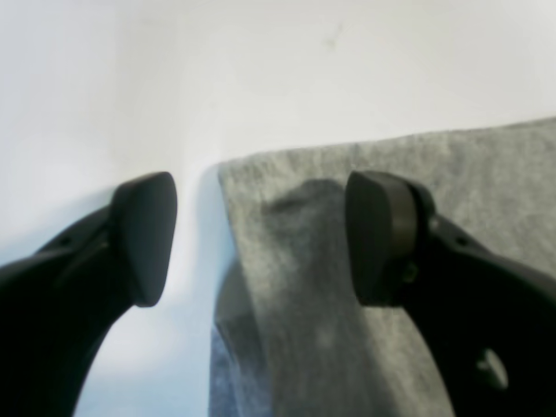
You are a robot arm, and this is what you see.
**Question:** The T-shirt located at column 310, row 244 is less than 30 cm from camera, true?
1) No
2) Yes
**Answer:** 2

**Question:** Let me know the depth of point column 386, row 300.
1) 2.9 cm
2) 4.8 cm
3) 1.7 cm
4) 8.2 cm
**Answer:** 4

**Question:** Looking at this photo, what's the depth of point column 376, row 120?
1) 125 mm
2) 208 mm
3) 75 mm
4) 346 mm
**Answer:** 1

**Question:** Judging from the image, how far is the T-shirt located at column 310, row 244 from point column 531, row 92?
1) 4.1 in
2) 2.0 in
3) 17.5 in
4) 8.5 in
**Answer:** 1

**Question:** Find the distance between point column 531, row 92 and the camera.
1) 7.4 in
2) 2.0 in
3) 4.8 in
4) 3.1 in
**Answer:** 3

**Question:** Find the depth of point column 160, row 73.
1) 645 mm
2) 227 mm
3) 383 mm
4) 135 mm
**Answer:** 4

